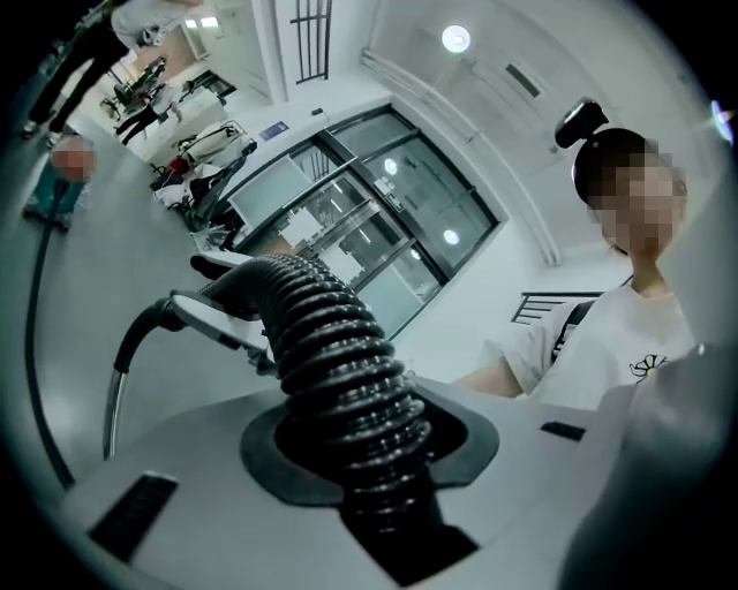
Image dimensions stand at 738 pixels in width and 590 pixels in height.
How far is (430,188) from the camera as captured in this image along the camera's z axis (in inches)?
120.29

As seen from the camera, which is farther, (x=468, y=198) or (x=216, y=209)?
(x=468, y=198)

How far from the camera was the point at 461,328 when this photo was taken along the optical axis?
2.686 m

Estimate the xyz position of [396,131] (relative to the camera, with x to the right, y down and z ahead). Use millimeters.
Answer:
(626, -3463, 2951)

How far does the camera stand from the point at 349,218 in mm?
2677

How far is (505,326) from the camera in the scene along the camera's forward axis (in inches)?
111.09

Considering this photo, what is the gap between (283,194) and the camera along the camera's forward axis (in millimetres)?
2540

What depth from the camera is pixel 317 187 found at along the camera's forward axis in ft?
8.432

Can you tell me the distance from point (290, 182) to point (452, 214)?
10.147 ft

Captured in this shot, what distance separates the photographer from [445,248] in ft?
10.108

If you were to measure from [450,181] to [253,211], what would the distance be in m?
3.850

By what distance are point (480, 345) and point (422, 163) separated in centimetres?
374.6

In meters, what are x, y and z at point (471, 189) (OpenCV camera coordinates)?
(2.224, -2.202, 3.097)

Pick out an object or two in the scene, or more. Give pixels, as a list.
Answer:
- corrugated vacuum hose [339, 382]
- ceiling [486, 128]

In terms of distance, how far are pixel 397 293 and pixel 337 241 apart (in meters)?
1.293

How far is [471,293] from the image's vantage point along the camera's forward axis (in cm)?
272.4
